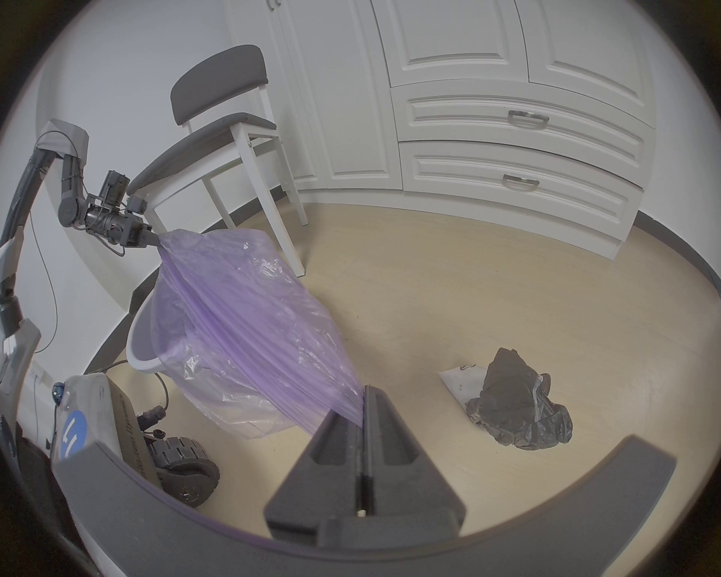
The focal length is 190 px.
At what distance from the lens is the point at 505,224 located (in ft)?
1.797

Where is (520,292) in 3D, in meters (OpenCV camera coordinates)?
(0.362, 0.008, 0.367)

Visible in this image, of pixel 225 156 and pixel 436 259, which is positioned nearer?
pixel 225 156

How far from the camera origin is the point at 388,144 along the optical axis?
585 millimetres

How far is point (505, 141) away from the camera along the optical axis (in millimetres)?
374

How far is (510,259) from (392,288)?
335 mm

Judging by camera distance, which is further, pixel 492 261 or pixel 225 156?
pixel 492 261

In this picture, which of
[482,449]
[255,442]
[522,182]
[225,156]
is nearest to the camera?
[482,449]

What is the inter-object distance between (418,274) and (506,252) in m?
0.277

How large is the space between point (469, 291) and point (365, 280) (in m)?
0.251

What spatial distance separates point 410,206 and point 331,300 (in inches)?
20.53

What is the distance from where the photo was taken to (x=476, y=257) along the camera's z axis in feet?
1.562

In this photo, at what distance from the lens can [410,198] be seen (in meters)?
0.706

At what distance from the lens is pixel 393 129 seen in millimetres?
533

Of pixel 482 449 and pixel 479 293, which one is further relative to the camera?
pixel 479 293

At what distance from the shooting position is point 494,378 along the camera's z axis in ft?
0.510

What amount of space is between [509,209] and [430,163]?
297 millimetres

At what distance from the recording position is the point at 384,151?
0.612 m

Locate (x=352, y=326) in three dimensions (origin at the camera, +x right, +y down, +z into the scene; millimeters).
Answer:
(-18, 77, 401)

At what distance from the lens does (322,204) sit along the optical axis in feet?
3.227

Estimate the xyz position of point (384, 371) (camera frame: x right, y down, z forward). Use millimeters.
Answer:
(41, 142, 319)

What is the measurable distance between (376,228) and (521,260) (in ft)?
1.550

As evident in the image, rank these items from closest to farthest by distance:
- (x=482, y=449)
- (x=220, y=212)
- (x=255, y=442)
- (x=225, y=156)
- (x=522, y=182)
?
(x=482, y=449)
(x=255, y=442)
(x=225, y=156)
(x=522, y=182)
(x=220, y=212)
